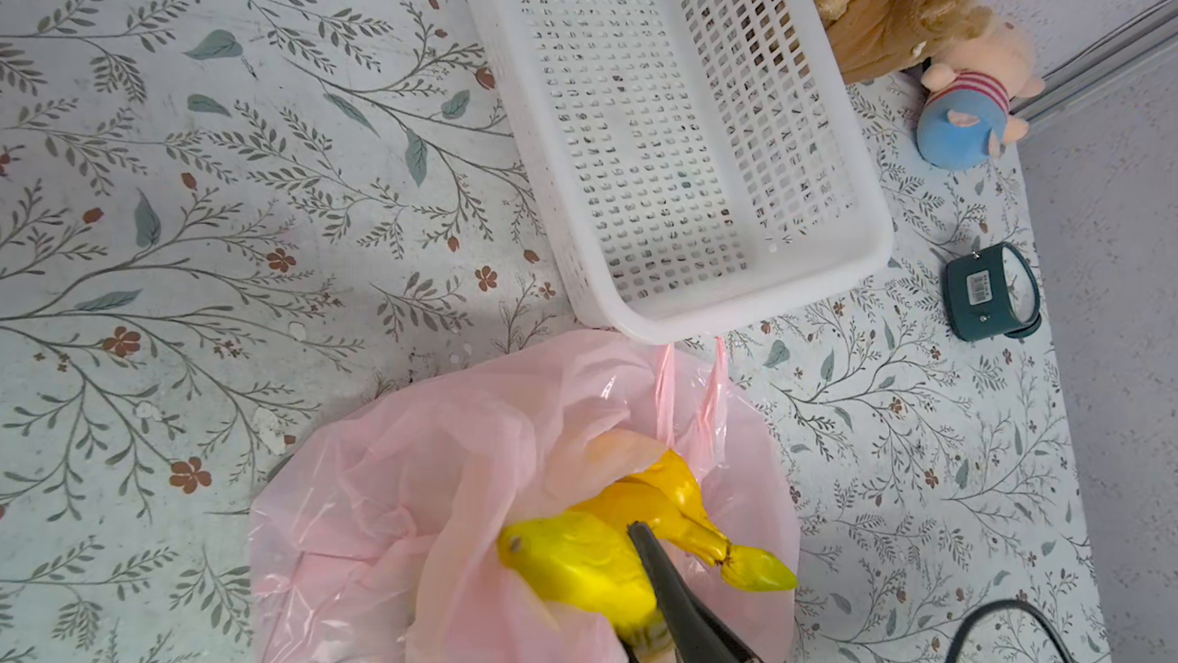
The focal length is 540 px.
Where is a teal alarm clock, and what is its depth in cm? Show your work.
Location: (987, 282)
Opposite edges: (947, 306), (1037, 283)
Span in the image = sqrt((1037 - 947)**2 + (306 - 283)**2) = 93 px
Real span ~ 9.5 cm
Distance from the camera = focal length * real span / span in the image = 540 * 9.5 / 93 = 55.2 cm
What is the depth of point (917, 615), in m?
0.49
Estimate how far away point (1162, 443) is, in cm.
62.1
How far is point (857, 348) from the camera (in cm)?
51.1
